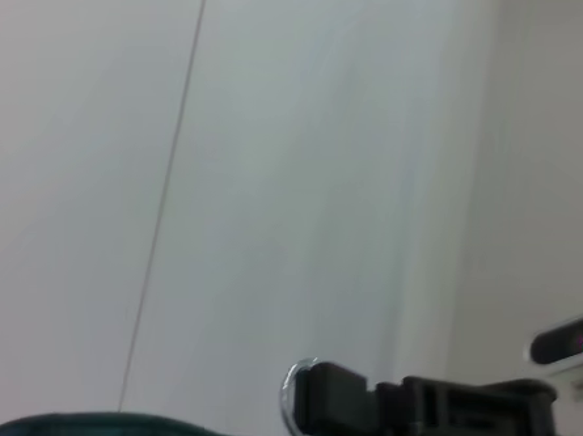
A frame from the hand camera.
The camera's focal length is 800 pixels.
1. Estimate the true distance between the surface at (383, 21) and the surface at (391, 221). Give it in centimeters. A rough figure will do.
28
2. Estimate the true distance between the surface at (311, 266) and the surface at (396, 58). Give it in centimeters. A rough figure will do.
33
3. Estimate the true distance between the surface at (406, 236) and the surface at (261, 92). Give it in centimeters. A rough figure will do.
51
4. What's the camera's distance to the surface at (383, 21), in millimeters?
1006
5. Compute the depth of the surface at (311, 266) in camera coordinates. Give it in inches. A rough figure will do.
36
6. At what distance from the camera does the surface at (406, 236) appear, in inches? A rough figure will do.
47
